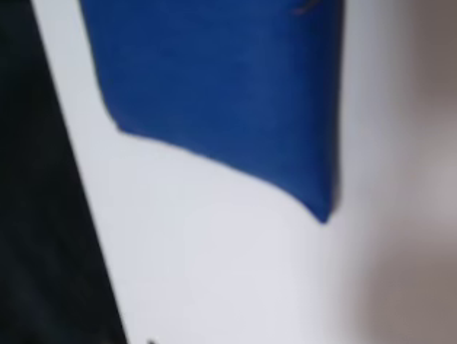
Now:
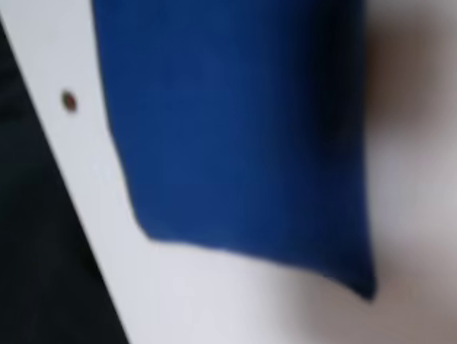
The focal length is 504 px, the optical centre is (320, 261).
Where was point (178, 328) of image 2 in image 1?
[143, 229]
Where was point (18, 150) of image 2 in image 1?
[17, 26]
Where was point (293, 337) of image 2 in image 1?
[251, 253]
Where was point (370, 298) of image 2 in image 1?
[325, 220]
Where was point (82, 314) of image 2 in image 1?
[72, 212]
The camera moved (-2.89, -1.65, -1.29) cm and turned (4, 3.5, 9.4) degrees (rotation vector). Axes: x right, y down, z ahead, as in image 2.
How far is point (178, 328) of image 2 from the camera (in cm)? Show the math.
Same point in image 1: (143, 229)
Lens distortion: small
Corrected for the turn = (143, 229) rotated by (-4, -3.5, -9.4) degrees = (108, 296)
Shift in x = 108 - 178 = -70 px
Pixels from centre = 108 - 320 = -212 px
Depth = (focal length * move right - pixels from centre * move ahead) / shift = (504 * (-2.89) - (-212) * (-1.29)) / (-70) = (-1456.56 - 273.48) / (-70) = -1730.04 / (-70) = 24.7 cm
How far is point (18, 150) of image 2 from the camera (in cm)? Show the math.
Same point in image 1: (17, 26)
Lens distortion: small
Corrected for the turn = (17, 26) rotated by (-4, -3.5, -9.4) degrees = (-50, 114)
Shift in x = -50 - 18 = -68 px
Pixels from centre = -50 - 320 = -370 px
Depth = (focal length * move right - pixels from centre * move ahead) / shift = (504 * (-2.89) - (-370) * (-1.29)) / (-68) = (-1456.56 - 477.3) / (-68) = -1933.86 / (-68) = 28.4 cm
